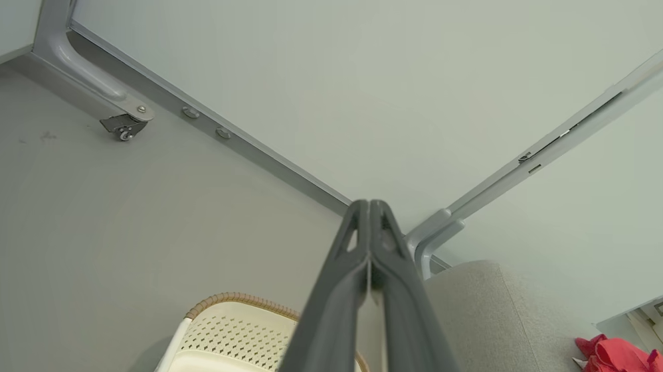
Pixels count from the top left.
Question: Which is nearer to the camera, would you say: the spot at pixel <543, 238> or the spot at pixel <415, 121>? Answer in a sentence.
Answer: The spot at pixel <415, 121> is nearer the lens.

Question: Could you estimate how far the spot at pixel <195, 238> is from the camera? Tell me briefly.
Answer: Roughly 605 mm from the viewpoint.

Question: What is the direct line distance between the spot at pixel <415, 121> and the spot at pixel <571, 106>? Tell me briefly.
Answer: Close to 345 mm.

